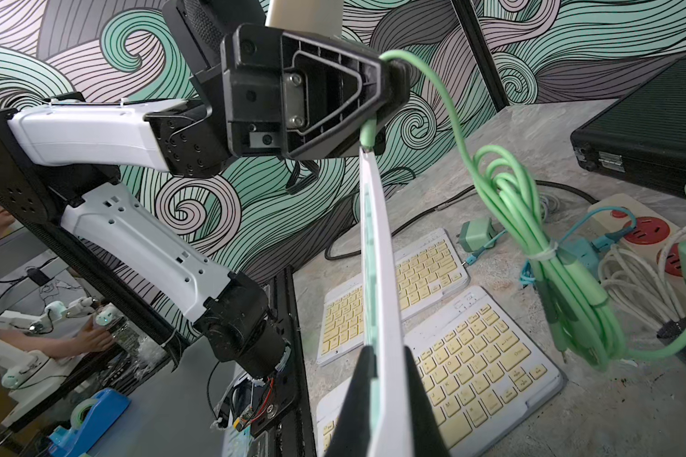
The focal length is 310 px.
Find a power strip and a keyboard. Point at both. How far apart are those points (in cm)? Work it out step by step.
Power strip: at (647, 236), depth ≈ 29.5 cm
Keyboard: at (490, 377), depth ≈ 29.6 cm
Gap in the image plane ≈ 19.7 cm
Depth gap = 29.6 − 29.5 = 0.1 cm
Total distance = √(gap in the image plane² + depth gap²) = √(19.7² + 0.1²) = 19.7 cm
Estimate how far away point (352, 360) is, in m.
0.409
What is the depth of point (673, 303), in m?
0.217
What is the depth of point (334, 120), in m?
0.156
